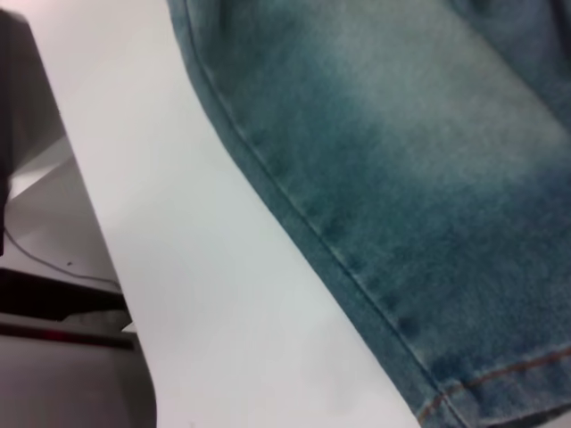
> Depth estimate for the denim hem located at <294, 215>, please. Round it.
approx. 28 centimetres
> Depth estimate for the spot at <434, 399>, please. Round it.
approx. 23 centimetres
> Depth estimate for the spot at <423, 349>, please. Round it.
approx. 24 centimetres
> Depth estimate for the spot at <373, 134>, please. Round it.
approx. 26 centimetres
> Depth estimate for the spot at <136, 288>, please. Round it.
approx. 33 centimetres
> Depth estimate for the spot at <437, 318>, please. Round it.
approx. 24 centimetres
